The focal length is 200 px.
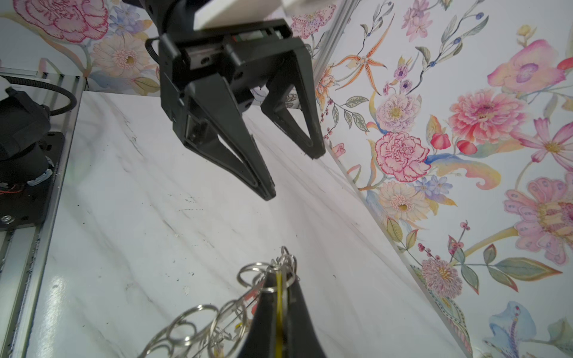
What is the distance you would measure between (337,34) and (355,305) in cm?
78.9

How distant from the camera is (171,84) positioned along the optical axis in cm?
12.1

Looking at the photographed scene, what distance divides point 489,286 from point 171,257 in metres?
0.677

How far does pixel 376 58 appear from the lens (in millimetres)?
627

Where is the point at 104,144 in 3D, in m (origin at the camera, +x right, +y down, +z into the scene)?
(-0.387, -0.052, 0.443)

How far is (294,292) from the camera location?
0.078 metres

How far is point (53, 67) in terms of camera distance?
0.510 meters

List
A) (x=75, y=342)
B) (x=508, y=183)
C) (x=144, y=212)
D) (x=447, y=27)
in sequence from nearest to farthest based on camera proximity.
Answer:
(x=75, y=342) → (x=144, y=212) → (x=508, y=183) → (x=447, y=27)

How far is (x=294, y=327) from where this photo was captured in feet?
0.206

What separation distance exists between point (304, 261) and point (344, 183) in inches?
12.32

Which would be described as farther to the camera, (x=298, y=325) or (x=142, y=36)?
(x=142, y=36)

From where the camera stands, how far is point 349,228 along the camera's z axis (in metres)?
0.549

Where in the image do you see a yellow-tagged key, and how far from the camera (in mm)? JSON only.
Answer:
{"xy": [280, 297], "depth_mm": 77}

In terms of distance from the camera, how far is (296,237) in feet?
1.546

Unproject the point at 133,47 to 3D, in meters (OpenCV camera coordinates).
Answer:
(-0.397, -0.311, 0.545)

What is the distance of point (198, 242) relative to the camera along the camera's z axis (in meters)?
0.386

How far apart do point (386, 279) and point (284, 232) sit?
0.278m

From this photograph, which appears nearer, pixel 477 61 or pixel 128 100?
pixel 477 61
